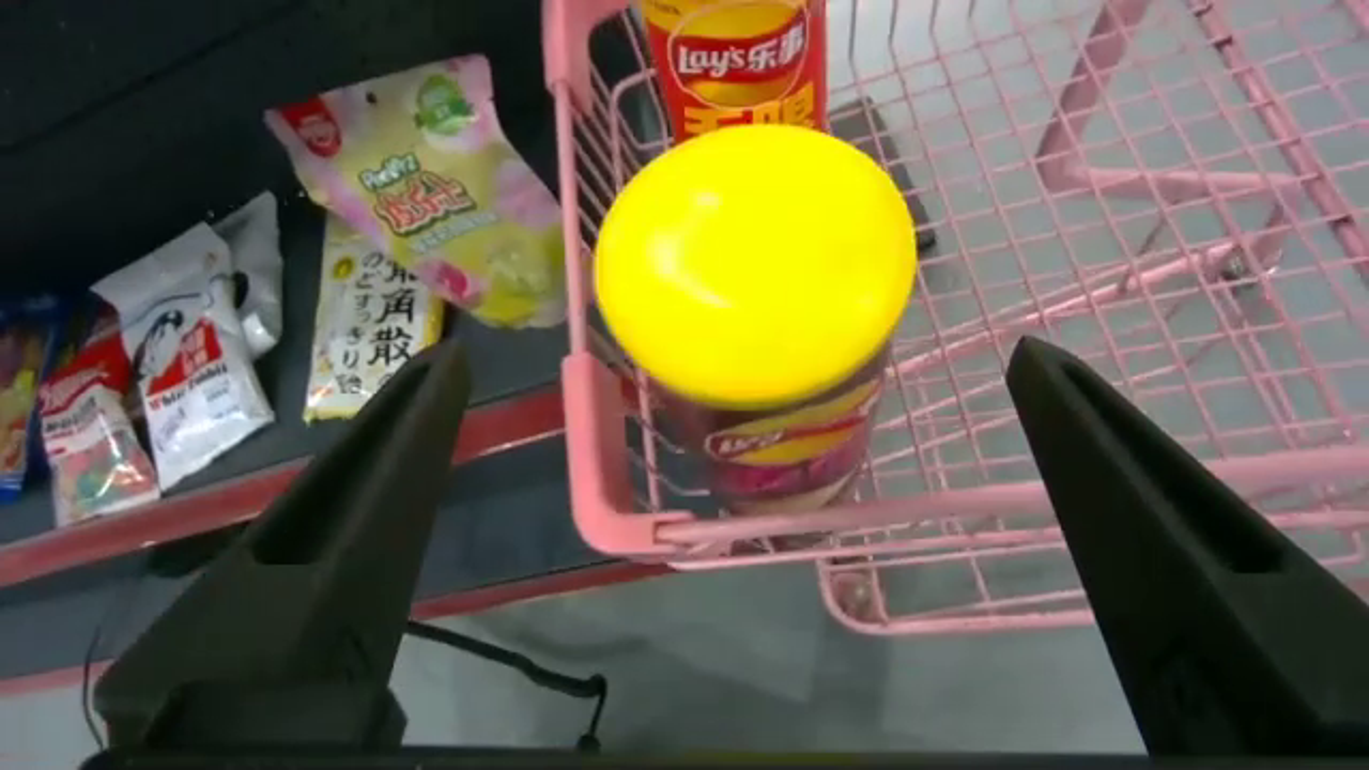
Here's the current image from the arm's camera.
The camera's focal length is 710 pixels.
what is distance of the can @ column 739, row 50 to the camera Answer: approx. 241 mm
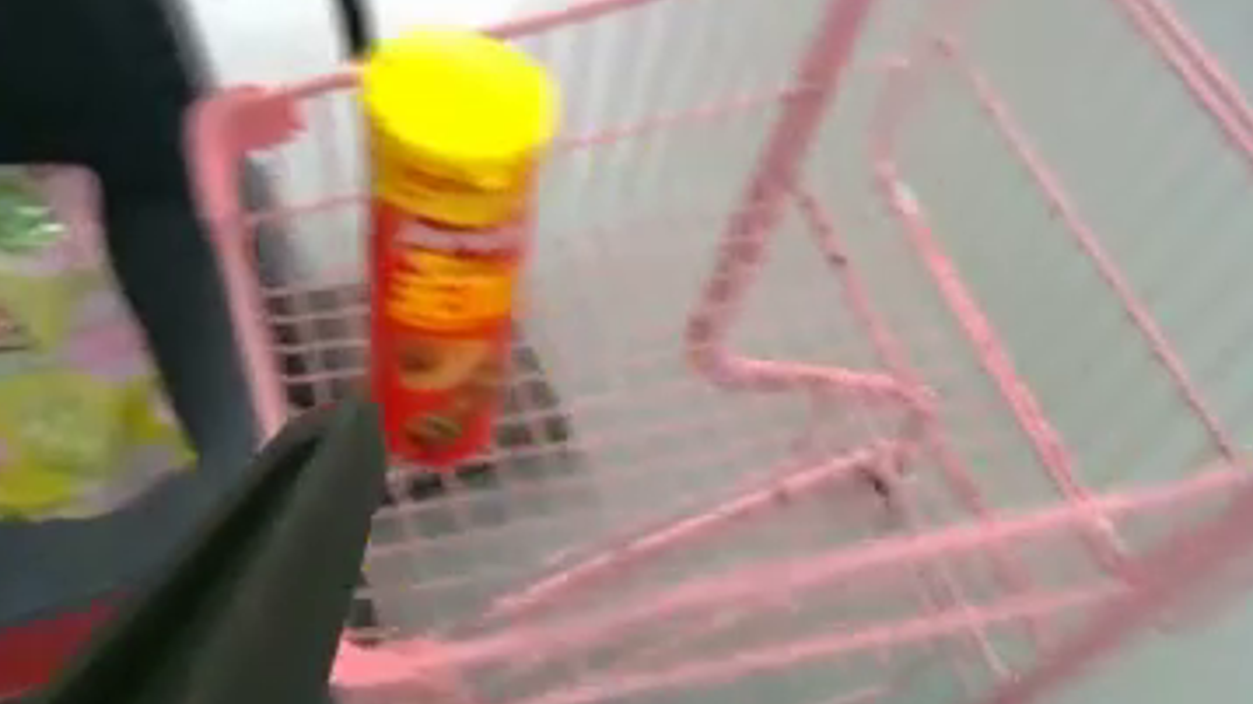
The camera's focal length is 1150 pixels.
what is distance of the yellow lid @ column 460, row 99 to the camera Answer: approx. 423 mm
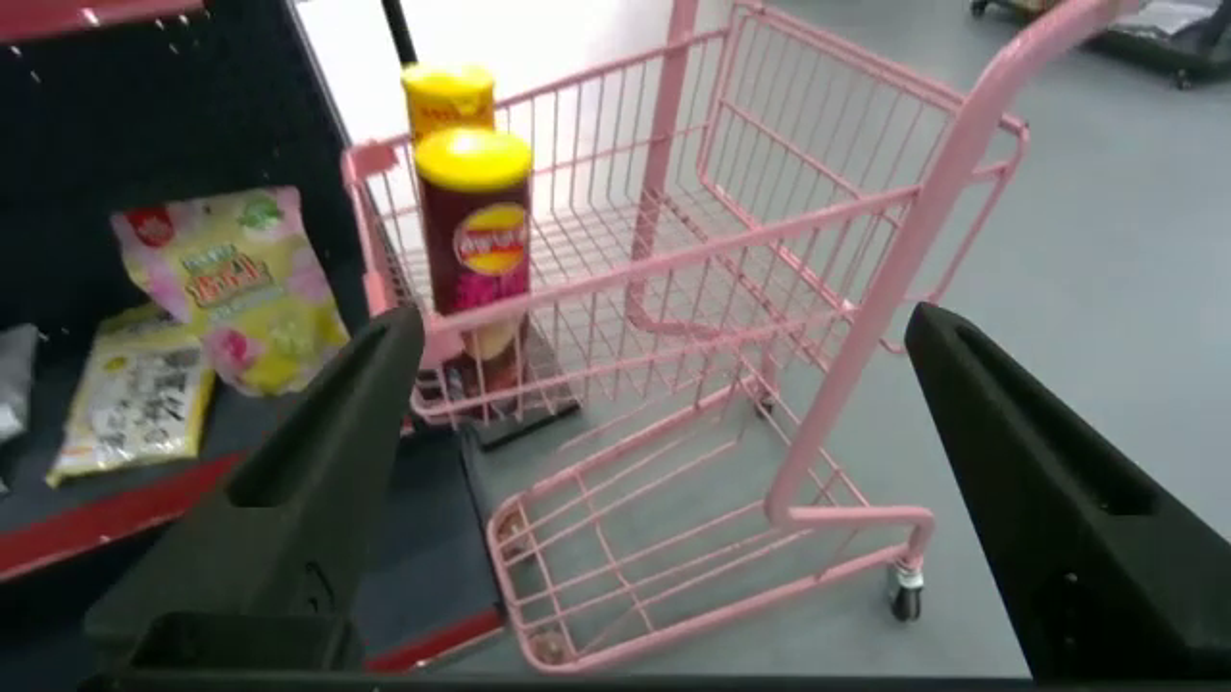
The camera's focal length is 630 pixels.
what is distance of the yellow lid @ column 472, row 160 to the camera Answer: approx. 356 mm
